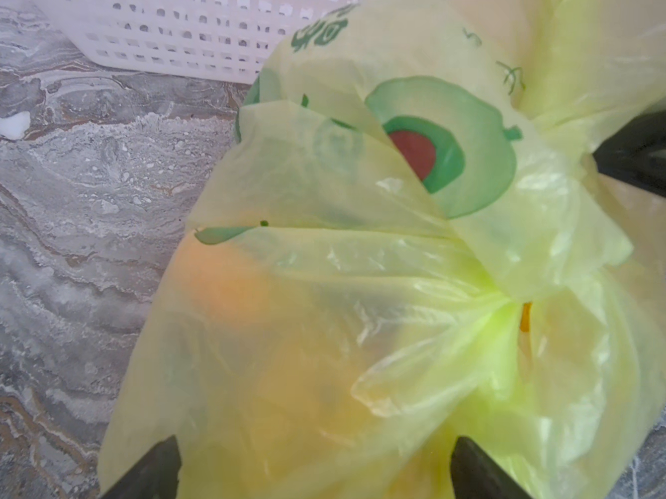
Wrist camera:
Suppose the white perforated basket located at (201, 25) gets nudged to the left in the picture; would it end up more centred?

no

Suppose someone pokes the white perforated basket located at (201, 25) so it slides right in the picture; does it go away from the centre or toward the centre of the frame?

toward the centre

